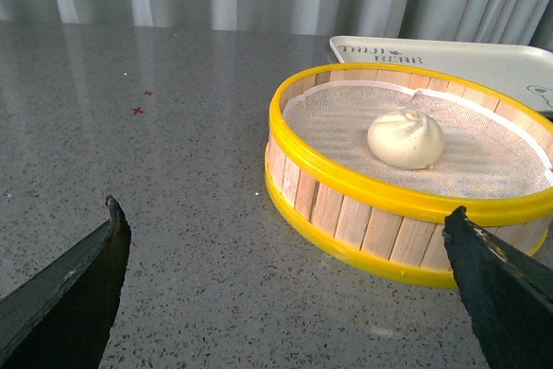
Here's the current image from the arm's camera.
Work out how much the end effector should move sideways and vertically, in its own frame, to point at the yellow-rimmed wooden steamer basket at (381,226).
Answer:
6.9 cm to the right, then 8.3 cm down.
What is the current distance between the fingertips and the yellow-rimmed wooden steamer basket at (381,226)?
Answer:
14.2 cm.
